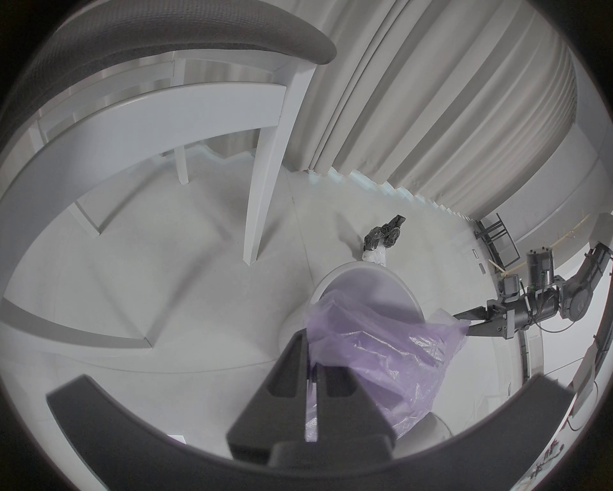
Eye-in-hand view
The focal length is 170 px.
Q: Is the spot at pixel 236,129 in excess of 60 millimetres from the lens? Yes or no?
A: yes
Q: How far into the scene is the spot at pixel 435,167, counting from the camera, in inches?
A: The camera is 32.9 inches from the spot at pixel 435,167.
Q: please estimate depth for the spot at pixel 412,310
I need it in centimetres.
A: Somewhere near 25.3 centimetres.
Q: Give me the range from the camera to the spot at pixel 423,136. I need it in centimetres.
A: The spot at pixel 423,136 sits about 65.4 centimetres away.
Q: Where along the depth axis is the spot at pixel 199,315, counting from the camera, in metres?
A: Its depth is about 0.320 metres.
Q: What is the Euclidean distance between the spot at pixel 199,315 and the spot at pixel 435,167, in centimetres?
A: My estimate is 137.0 centimetres.
